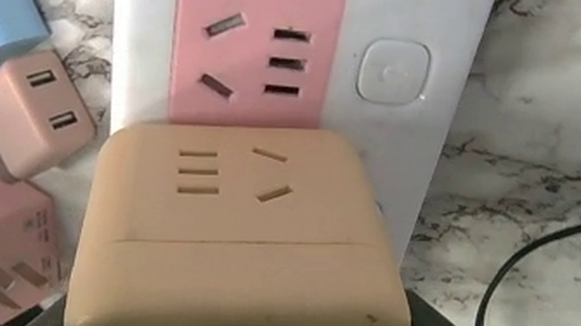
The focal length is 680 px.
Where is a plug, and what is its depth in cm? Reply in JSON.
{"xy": [35, 117], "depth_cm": 25.7}
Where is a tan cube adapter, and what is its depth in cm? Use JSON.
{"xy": [238, 319], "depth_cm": 10.6}
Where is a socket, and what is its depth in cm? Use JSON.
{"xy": [254, 39], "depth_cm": 14.1}
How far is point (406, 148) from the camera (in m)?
0.158
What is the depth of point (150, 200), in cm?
12.4
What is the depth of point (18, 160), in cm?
27.1
